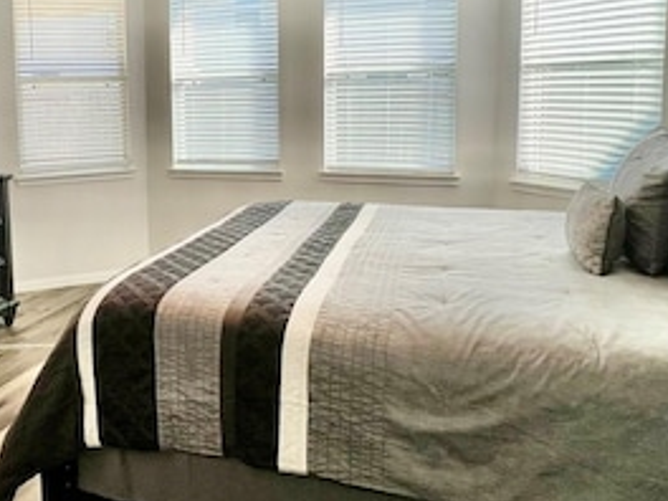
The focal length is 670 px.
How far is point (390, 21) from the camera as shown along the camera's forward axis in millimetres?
4706

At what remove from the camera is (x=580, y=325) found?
1887mm

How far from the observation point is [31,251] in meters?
4.78

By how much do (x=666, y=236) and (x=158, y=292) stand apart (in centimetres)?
162

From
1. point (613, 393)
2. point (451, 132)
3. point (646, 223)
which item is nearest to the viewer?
point (613, 393)

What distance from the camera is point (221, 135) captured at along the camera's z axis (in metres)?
5.12

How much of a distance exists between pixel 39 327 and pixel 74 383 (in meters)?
2.41

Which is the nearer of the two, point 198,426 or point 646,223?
point 198,426

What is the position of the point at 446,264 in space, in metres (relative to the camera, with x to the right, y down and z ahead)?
(0.35, 0.03, 2.47)

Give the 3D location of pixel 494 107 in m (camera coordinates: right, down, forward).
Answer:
(1.01, -0.99, 4.71)

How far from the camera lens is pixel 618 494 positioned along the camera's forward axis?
1732 mm

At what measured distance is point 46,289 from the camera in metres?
4.86

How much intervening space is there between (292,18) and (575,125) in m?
2.01

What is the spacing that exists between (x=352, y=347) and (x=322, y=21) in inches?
139

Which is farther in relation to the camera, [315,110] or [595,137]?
[315,110]

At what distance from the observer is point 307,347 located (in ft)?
6.02

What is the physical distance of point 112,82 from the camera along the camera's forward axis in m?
4.92

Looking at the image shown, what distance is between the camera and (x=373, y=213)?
3285 millimetres

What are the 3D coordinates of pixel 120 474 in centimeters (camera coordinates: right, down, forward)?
(-65, 66, 200)

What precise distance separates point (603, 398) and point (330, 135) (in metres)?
3.50

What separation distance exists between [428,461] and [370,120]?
3423mm

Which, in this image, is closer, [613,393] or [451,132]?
[613,393]

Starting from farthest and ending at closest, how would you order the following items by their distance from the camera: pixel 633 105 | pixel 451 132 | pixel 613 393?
pixel 451 132
pixel 633 105
pixel 613 393
